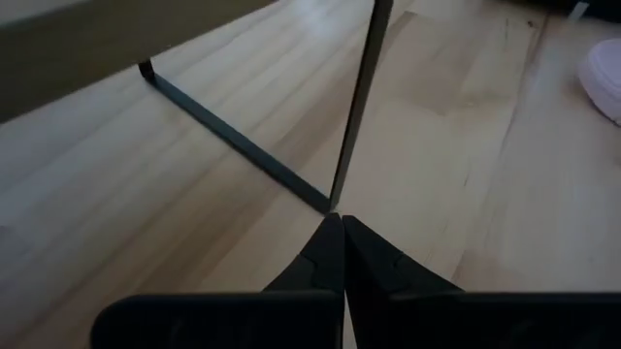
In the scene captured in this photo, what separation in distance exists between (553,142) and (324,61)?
20.3cm

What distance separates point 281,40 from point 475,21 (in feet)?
0.745

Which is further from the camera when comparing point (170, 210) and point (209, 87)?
point (209, 87)

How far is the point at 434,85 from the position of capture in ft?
0.920

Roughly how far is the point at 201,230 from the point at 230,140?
73 millimetres

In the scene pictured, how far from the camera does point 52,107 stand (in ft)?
0.804

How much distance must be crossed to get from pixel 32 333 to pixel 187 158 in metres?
0.121

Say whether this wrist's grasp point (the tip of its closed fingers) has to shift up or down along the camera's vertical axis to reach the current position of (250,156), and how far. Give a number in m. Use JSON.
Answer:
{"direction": "up", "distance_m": 0.034}

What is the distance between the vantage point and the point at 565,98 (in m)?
0.277

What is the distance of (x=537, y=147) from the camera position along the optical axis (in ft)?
0.779

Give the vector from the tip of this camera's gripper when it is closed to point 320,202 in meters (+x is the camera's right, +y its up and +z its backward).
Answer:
(-0.005, 0.003, -0.089)

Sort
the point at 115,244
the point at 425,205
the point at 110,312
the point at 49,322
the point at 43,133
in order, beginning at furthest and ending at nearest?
the point at 43,133 > the point at 425,205 > the point at 115,244 > the point at 49,322 > the point at 110,312

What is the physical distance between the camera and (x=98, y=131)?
0.758ft

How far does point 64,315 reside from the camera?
155 millimetres

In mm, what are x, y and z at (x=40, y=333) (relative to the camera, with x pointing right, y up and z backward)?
(-131, -75, -150)

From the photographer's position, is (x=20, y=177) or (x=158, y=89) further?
(x=158, y=89)

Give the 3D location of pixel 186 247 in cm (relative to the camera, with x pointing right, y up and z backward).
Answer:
(-7.2, -4.0, -17.9)

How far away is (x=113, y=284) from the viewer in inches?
6.48

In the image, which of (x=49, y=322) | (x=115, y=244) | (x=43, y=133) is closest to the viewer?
(x=49, y=322)

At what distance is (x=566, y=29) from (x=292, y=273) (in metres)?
0.455

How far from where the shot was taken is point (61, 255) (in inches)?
6.81

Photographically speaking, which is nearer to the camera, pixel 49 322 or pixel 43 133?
pixel 49 322

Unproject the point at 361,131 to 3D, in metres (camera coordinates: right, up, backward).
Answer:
(0.037, 0.035, -0.240)

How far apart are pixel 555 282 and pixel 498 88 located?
0.589 ft

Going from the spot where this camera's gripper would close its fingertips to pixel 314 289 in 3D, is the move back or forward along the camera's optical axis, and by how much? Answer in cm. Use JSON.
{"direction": "back", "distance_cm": 5.1}

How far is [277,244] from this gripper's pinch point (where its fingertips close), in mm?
81

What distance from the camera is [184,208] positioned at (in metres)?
0.194
